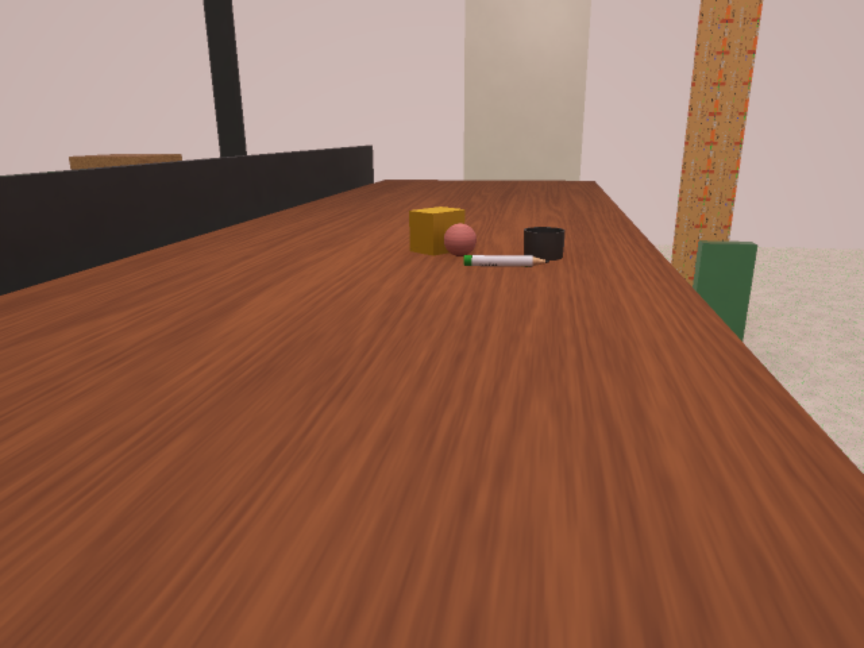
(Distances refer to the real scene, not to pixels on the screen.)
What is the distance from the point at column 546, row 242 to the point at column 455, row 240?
0.106 meters.
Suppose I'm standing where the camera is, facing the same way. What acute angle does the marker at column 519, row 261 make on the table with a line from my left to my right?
6 degrees.
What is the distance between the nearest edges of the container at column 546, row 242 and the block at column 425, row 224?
0.082 meters.
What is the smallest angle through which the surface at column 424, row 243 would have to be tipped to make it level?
90 degrees.
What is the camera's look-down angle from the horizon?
18 degrees.
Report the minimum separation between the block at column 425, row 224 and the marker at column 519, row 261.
0.065 meters.
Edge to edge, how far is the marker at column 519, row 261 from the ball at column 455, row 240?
0.033 meters.
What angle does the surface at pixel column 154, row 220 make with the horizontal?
90 degrees.
